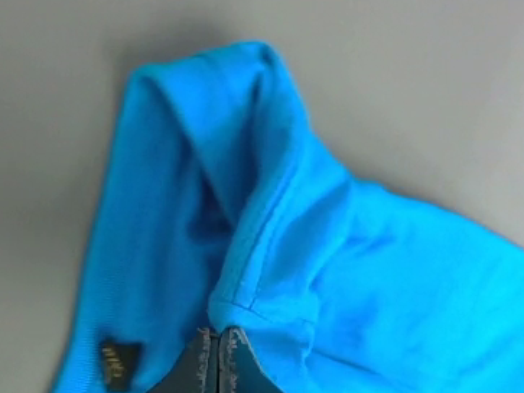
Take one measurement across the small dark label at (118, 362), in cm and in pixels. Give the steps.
True size ≈ 1.5 cm
Edge pixels: (115, 392), (120, 344)
Size in pixels = √((120 - 115)² + (392 - 344)²) = 48 px
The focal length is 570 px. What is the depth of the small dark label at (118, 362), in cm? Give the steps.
Depth = focal length × true size / size in pixels = 570 × 1.5 / 48 = 17.8 cm
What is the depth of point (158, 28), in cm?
16.8
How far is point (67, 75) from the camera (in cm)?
15.8
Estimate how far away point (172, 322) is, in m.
0.185
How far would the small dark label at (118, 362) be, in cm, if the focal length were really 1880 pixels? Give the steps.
Depth = focal length × true size / size in pixels = 1880 × 1.5 / 48 = 58.8 cm
